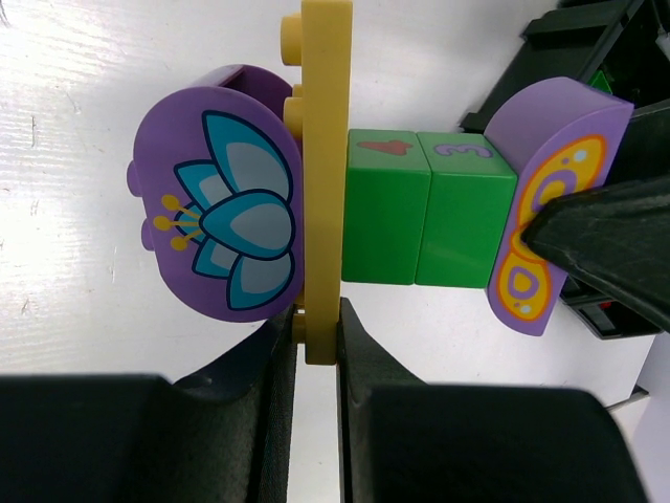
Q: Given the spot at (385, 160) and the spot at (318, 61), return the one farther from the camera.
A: The spot at (385, 160) lies farther out.
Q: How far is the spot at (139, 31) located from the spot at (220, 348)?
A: Close to 0.21 meters.
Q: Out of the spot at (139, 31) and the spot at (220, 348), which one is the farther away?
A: The spot at (220, 348) is the more distant one.
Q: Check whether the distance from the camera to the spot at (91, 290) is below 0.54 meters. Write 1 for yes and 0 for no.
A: 1
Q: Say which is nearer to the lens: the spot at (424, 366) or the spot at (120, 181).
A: Pretty sure it's the spot at (120, 181).
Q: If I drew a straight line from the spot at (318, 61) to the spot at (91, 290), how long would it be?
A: It comes to 0.23 meters.
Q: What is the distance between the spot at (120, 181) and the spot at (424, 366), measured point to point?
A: Estimated: 0.32 meters.
